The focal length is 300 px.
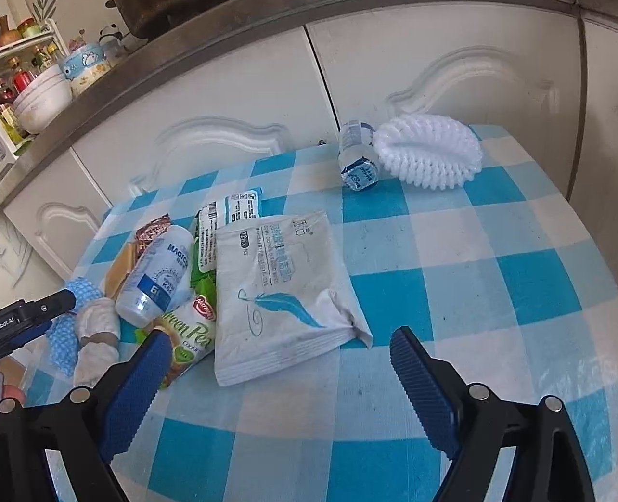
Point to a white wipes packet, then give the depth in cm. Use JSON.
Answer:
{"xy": [282, 289], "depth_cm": 18.4}

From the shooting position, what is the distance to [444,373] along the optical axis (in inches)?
3.15

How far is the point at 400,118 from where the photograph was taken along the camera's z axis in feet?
0.699

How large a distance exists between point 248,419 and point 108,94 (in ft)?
1.315

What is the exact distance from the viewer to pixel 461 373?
0.452ft

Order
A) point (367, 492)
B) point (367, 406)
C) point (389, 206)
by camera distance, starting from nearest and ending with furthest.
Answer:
point (367, 492), point (367, 406), point (389, 206)

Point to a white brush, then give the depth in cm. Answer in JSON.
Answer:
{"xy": [429, 155], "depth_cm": 22.0}

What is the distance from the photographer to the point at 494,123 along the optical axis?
325 mm

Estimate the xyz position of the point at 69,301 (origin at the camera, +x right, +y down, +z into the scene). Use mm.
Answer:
(-204, 43, 190)

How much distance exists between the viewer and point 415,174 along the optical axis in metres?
0.227

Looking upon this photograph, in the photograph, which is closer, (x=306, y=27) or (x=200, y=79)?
(x=306, y=27)

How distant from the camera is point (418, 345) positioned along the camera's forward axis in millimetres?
96

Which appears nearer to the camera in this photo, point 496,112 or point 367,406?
point 367,406

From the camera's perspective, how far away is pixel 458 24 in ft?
0.783

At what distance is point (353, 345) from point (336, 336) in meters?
0.016

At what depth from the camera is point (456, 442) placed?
0.058 metres

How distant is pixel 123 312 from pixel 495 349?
0.262m

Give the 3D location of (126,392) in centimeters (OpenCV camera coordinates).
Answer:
(-5.3, 4.3, 6.9)

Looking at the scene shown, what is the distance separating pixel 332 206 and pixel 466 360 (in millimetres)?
175
